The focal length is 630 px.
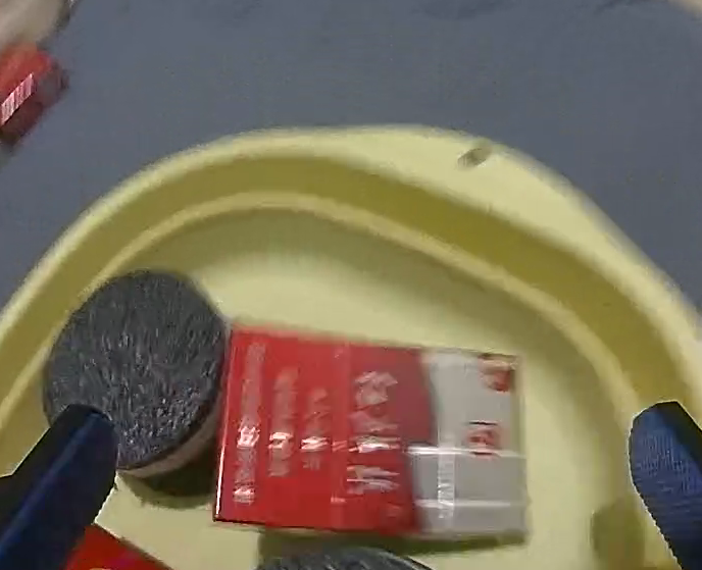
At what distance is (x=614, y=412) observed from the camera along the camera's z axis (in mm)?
185

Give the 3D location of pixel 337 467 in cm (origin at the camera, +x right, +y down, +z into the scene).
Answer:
(-0.4, 5.3, 18.1)

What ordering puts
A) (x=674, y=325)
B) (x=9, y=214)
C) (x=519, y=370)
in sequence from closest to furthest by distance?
(x=674, y=325) → (x=519, y=370) → (x=9, y=214)

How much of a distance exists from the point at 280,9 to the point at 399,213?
194 millimetres

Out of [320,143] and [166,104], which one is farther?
[166,104]

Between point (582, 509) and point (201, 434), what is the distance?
12.0 centimetres

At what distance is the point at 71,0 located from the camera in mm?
424

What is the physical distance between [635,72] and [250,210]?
0.638 feet

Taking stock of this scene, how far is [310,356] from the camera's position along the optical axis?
19.8cm

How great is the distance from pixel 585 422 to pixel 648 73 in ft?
0.601

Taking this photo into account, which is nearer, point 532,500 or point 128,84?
point 532,500

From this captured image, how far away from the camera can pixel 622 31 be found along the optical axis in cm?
29.4

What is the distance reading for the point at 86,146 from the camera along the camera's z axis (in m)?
0.346

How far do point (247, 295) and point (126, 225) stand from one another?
0.061 m

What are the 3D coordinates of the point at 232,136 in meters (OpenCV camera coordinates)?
(-0.061, -0.075, 0.317)

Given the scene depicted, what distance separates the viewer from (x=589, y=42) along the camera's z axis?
0.294 m

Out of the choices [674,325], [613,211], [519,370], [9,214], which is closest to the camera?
[674,325]

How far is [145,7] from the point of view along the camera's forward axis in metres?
0.404

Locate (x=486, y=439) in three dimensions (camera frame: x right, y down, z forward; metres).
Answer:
(0.041, 0.048, 0.190)

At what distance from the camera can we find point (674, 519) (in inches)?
3.58

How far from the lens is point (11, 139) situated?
364 millimetres

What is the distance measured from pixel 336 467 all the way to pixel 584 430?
0.078 metres

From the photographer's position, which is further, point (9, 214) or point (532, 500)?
point (9, 214)
